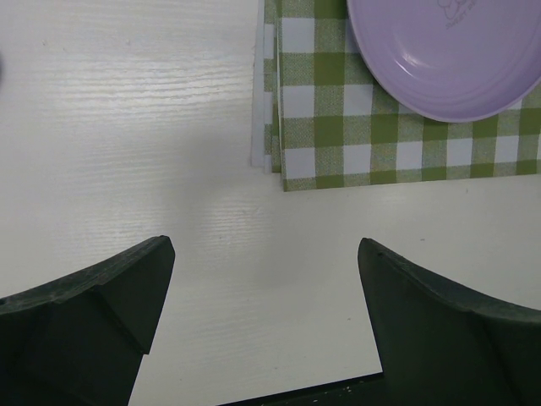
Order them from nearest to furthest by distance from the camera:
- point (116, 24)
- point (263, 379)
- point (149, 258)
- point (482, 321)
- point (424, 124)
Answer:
point (482, 321), point (149, 258), point (116, 24), point (424, 124), point (263, 379)

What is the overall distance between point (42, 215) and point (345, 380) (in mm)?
313

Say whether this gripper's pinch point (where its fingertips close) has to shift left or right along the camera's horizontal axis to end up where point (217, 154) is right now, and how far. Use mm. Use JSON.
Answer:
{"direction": "left", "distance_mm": 39}

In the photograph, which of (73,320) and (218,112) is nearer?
(73,320)

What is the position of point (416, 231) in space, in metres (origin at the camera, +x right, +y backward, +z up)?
(0.134, -0.312, -0.024)

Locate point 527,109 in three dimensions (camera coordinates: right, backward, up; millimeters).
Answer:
(233, -301, 89)

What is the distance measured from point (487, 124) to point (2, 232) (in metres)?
0.405

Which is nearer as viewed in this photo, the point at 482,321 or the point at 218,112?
the point at 482,321

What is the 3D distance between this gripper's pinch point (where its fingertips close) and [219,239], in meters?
0.130

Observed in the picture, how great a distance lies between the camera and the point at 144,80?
0.233 m

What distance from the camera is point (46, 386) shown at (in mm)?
72

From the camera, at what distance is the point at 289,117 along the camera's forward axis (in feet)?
0.849

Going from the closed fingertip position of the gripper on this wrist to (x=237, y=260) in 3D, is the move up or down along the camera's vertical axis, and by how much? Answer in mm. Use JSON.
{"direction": "down", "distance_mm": 30}

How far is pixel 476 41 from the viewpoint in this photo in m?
0.272

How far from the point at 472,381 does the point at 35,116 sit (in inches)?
10.82

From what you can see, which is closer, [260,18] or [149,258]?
[149,258]

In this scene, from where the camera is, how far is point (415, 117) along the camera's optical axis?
0.281 metres

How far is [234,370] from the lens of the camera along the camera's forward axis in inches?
12.05

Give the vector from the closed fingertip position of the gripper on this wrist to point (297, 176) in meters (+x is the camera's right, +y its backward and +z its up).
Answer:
(0.023, -0.119, 0.040)

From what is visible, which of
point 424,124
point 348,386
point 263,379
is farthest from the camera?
point 348,386

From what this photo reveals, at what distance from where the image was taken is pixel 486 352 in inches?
2.27

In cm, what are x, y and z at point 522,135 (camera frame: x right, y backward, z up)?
(23.3, -30.6, 6.6)

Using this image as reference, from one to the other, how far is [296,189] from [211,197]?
6.8cm

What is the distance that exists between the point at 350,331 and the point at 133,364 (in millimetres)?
255

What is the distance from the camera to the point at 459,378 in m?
0.068

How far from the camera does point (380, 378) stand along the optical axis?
348 mm
